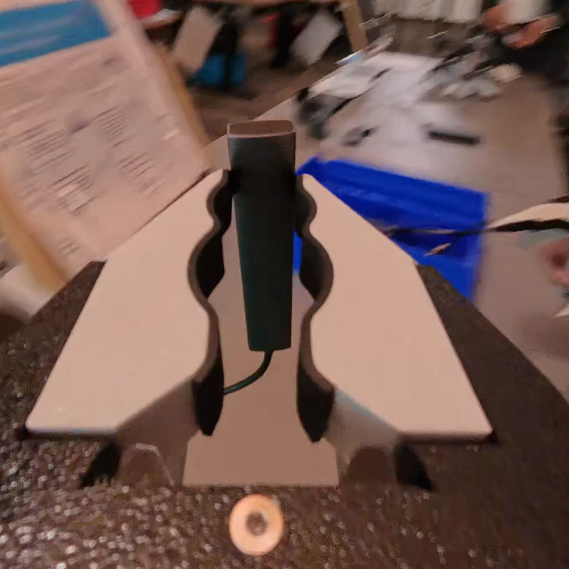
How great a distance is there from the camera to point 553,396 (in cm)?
7.5

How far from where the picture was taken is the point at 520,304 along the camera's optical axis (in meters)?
0.64

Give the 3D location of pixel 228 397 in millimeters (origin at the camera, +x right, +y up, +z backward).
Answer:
(-63, -114, -489)

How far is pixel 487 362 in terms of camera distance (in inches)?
3.11

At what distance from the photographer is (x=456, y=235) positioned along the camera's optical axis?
0.71 meters

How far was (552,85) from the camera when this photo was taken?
1550 millimetres

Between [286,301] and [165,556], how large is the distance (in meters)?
0.13

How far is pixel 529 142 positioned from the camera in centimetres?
112.8

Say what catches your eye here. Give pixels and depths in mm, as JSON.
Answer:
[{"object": "dark hub", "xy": [262, 233], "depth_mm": 152}]

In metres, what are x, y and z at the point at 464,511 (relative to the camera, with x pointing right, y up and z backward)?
(0.021, -0.026, -0.057)

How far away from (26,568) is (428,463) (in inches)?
1.96

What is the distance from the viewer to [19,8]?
0.41 meters

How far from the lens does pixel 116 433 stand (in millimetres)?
66
